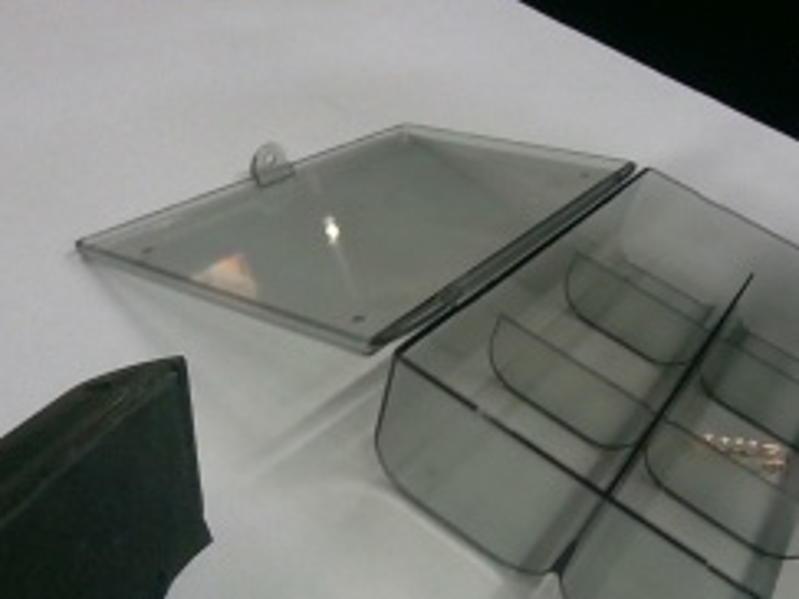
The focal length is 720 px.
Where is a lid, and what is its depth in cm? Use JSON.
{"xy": [360, 235], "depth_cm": 28.6}
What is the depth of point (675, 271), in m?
0.321
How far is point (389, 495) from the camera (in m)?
0.199
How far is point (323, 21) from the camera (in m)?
0.448
